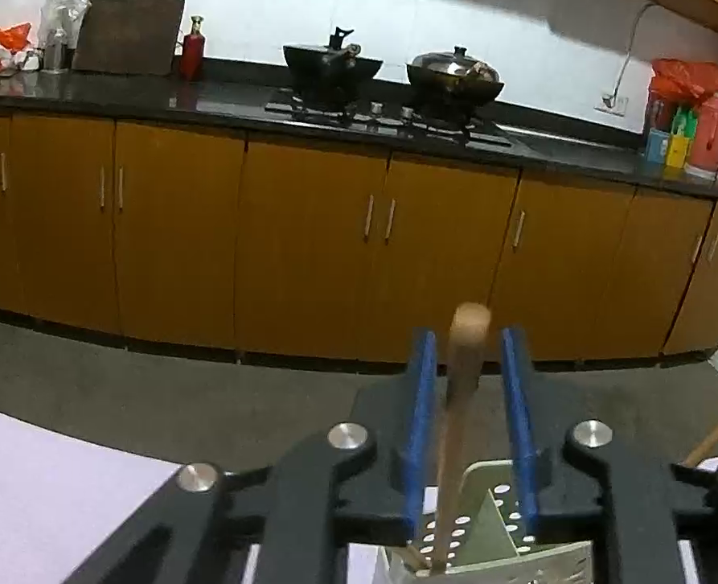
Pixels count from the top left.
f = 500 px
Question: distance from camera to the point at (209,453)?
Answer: 1.20 metres.

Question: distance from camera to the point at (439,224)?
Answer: 1.37 metres.

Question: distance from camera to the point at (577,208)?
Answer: 1.39 metres.

